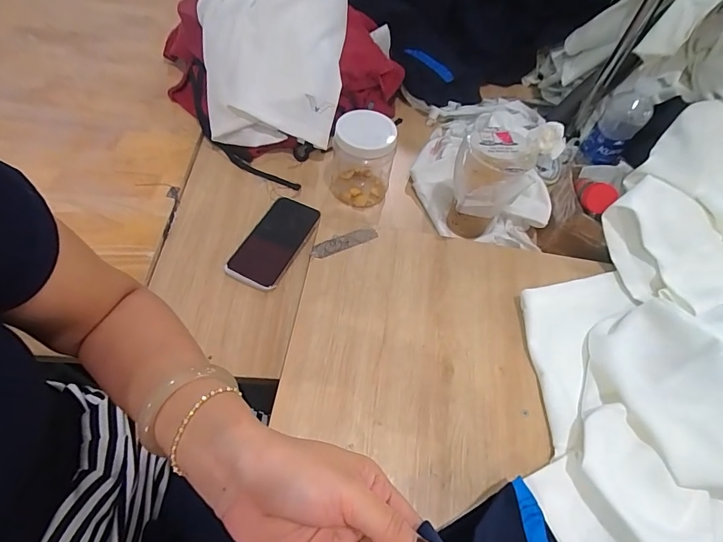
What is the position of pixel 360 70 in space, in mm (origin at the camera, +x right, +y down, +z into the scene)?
(-2, -359, 702)

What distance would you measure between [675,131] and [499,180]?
0.324m

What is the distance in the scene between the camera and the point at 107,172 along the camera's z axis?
2.046 feet

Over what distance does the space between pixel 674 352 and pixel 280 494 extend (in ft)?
1.398

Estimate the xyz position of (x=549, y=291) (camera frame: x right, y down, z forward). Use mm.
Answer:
(253, 27, 528)

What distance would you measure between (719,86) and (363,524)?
79.0cm

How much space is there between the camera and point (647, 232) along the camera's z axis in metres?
0.527

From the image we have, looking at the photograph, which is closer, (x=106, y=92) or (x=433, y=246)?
(x=433, y=246)

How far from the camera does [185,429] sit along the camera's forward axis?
246mm

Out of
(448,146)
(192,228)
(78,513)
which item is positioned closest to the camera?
(78,513)

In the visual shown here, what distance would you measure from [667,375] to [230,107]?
2.224ft

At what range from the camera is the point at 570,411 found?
0.443m

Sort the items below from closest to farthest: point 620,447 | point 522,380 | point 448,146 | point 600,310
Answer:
point 620,447, point 522,380, point 600,310, point 448,146

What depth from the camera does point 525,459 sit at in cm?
42.1

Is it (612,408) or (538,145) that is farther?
(538,145)

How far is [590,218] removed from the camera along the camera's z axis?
563mm

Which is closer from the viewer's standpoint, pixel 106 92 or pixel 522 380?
pixel 522 380

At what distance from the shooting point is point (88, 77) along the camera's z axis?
0.743 m

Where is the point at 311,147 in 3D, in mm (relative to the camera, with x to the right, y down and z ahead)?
(-89, -223, 706)

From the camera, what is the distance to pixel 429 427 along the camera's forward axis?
0.430 metres

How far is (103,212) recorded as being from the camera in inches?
22.65

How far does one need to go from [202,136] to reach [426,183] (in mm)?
401

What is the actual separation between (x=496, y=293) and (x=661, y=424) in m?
0.222
